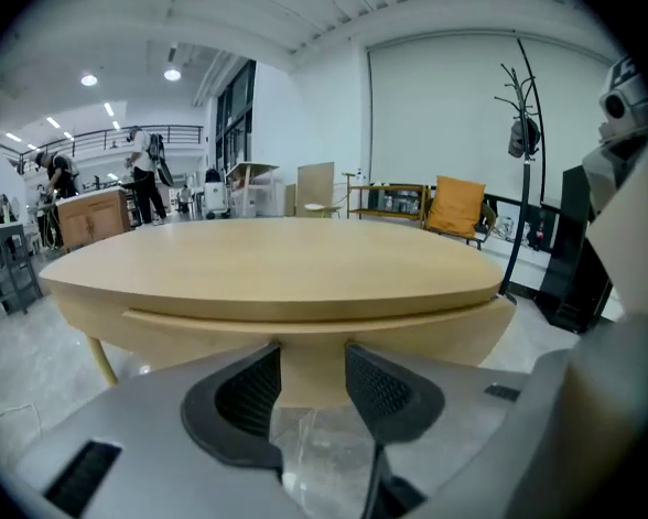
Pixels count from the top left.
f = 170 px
Which one is deeper in the image, pixel x=267, y=195 or pixel x=421, y=130? Format: JSON
Answer: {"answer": "pixel x=267, y=195"}
Is it pixel x=331, y=114 or pixel x=414, y=126 that's farther from the camera? Format: JSON
Answer: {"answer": "pixel x=331, y=114"}
Does pixel x=446, y=157 appear closer to the camera than pixel x=332, y=153 in this picture? Format: JSON
Answer: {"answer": true}
What distance separates pixel x=398, y=123 from the camera, in feet? Format: JSON
Answer: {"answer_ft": 4.8}
Not the pixel distance, the real one: how far is pixel x=398, y=123 from pixel x=414, y=126, in feet? Format: JSON
Answer: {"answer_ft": 0.6}
Between pixel x=267, y=195 and pixel x=446, y=157, how far is it, in feet? Format: JSON
Answer: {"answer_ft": 8.0}
